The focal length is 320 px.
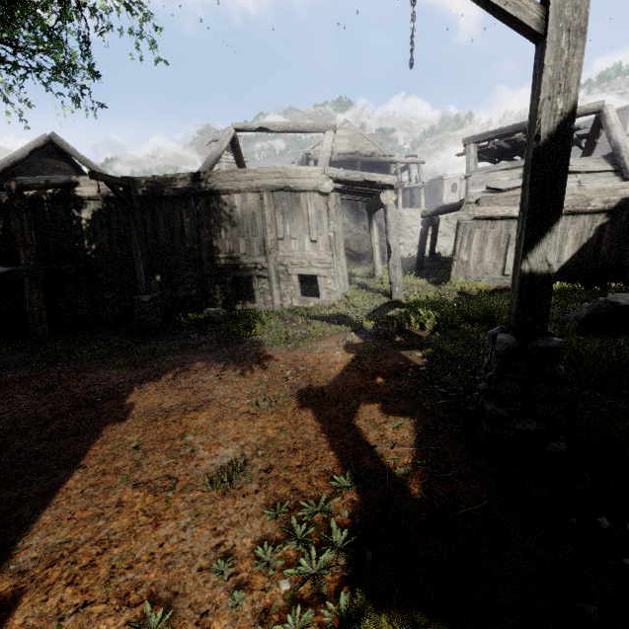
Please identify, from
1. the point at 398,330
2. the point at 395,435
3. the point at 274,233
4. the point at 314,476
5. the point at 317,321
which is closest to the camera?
the point at 314,476

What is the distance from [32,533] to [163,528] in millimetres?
1240

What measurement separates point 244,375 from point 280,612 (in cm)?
435

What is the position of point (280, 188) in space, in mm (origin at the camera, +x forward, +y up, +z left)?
(11169, 4477, 1183)

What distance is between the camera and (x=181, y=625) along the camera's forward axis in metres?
2.05

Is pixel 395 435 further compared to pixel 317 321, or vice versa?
pixel 317 321

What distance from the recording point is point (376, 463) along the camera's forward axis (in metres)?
3.41

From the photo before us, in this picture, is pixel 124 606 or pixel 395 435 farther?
pixel 395 435

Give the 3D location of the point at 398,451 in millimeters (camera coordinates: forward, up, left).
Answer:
(3568, -1547, -950)

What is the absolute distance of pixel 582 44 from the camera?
258cm

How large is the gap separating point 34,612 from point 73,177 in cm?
1359

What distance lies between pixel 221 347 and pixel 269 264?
445cm

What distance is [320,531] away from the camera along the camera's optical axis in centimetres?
254

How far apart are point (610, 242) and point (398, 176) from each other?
2358 centimetres

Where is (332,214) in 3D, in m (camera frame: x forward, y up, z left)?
(11.16, 3.53, -0.63)

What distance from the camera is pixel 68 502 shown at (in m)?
3.30

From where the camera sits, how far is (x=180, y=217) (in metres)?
11.6

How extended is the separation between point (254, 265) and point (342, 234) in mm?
3426

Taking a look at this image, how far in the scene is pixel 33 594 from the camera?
2.36 metres

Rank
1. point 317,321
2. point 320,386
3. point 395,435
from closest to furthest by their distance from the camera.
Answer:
point 395,435
point 320,386
point 317,321

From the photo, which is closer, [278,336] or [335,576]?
[335,576]

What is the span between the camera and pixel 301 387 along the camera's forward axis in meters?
5.42

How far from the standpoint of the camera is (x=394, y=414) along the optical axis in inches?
171
